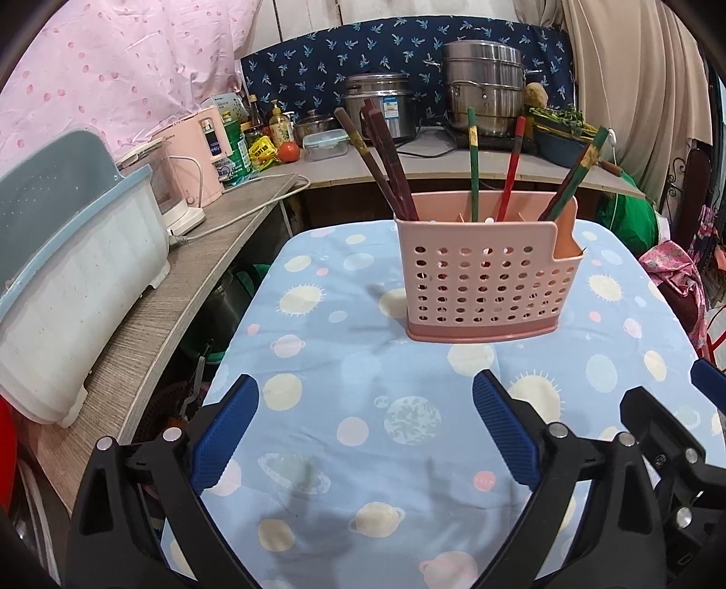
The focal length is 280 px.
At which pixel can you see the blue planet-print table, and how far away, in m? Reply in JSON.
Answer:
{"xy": [409, 435], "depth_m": 0.225}

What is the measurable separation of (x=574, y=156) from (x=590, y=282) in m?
0.54

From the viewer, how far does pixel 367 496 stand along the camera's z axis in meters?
0.19

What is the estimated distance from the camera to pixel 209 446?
2.69 inches

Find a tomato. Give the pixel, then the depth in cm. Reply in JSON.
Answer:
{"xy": [289, 152], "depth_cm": 82.6}

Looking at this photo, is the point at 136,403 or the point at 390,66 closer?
the point at 136,403

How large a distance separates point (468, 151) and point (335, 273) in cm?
62.3

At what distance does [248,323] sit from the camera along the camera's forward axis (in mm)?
366

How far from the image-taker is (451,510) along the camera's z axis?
0.545 feet

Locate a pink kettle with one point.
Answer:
(203, 161)

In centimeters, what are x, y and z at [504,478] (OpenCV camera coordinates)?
(11.9, 15.6, 17.5)

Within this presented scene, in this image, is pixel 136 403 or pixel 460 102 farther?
pixel 460 102

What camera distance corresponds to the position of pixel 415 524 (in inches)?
6.43

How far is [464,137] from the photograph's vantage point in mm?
721

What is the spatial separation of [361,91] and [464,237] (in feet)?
2.66

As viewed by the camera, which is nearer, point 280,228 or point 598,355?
point 598,355

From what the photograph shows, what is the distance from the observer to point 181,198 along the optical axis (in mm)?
511

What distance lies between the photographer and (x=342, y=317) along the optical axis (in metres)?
0.35

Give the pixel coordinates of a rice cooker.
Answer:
(385, 106)

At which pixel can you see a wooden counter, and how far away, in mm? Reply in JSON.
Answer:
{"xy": [182, 290], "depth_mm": 338}

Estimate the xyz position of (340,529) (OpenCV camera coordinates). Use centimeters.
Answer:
(-1.9, 19.3, 16.7)

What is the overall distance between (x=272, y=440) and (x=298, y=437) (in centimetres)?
2.8

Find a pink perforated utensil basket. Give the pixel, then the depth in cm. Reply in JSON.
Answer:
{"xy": [488, 281], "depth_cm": 23.3}
